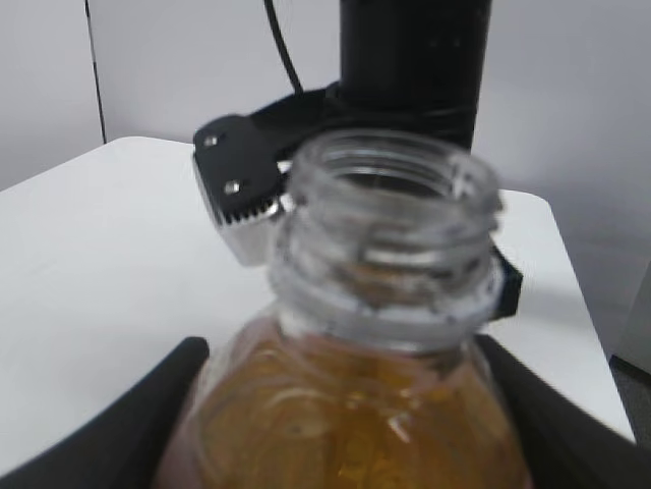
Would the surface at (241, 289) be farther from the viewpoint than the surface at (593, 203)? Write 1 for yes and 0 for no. 0
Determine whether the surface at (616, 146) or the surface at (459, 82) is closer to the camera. the surface at (459, 82)
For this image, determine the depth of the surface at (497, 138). 63.6 cm
